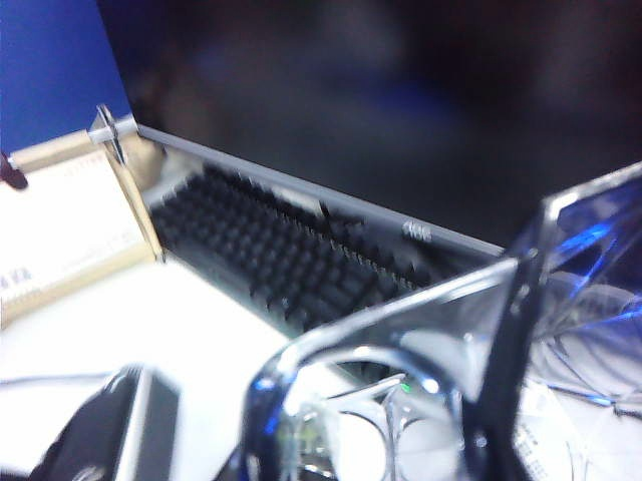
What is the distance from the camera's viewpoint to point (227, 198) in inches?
22.26

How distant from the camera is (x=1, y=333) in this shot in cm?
47.4

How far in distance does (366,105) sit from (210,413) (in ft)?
0.998

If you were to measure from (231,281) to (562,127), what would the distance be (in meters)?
0.340

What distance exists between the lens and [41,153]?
0.441m

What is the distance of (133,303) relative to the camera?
503 mm

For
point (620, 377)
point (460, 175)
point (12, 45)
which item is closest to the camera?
point (460, 175)

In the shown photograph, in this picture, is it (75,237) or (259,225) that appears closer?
(75,237)

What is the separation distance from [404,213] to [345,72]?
128 mm

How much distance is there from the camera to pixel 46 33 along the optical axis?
55.1 centimetres

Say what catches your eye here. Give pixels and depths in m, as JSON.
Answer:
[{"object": "desk calendar", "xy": [70, 221], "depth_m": 0.463}, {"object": "black keyboard", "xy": [282, 252], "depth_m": 0.506}]

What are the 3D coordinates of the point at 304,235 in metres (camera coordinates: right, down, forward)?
(-0.025, -0.003, 0.516)

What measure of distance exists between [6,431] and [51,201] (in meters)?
0.214

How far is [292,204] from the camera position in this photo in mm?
551

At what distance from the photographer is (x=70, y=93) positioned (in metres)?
0.591

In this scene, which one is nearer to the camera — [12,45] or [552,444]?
[552,444]

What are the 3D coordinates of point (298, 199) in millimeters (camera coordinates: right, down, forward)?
(-35, -49, 566)

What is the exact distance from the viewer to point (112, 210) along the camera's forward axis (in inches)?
18.90
